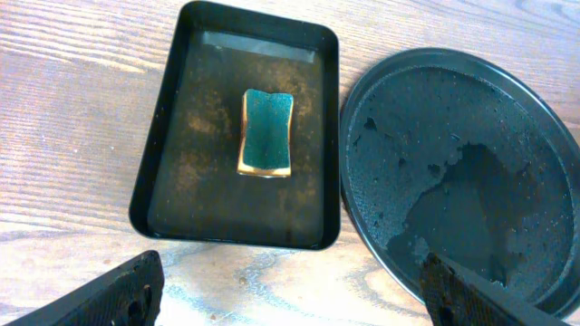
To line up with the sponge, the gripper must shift left.
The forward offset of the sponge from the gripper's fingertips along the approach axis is 23.1 centimetres.
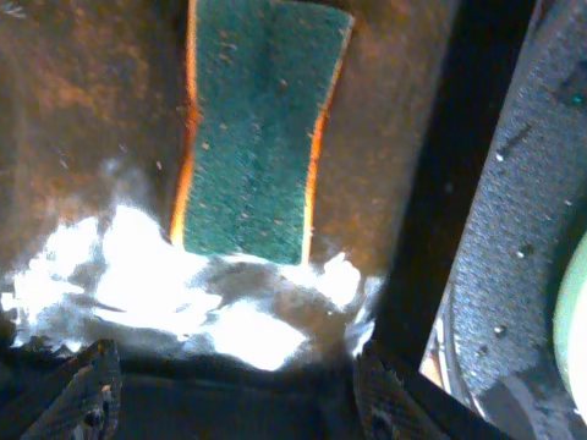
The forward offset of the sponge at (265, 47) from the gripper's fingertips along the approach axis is 6.4 centimetres.
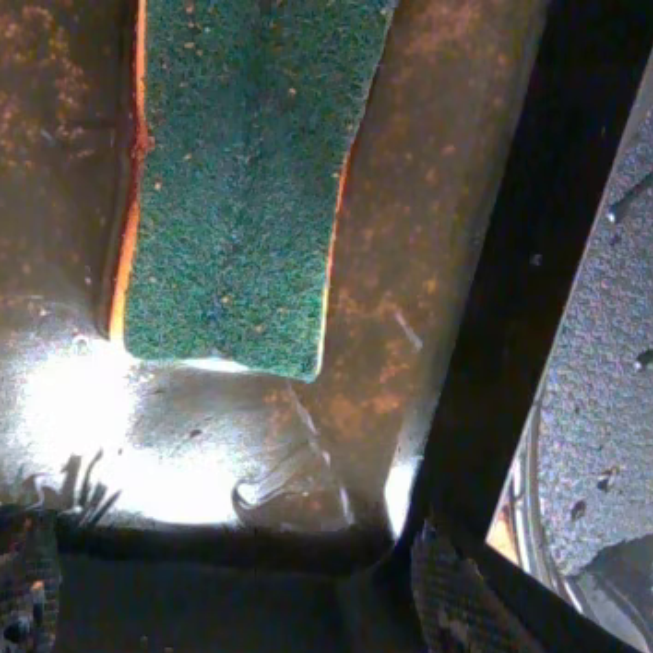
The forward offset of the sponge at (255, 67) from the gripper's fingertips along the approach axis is 6.1 centimetres.
